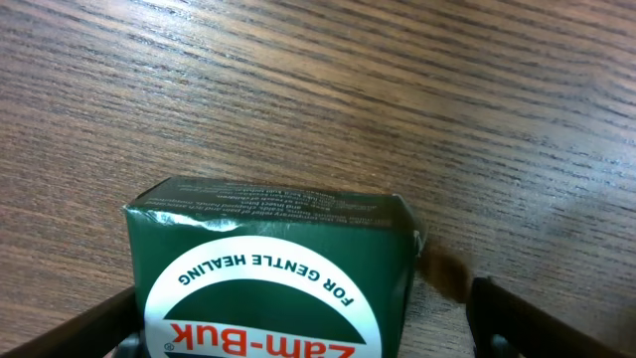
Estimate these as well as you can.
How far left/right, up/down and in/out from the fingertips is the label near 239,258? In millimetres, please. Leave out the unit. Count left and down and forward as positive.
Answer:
(+17, -23, -12)
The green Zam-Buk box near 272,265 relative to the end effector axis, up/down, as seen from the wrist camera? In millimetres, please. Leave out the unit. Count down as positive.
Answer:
-22
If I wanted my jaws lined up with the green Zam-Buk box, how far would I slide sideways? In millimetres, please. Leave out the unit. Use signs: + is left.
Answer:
+10
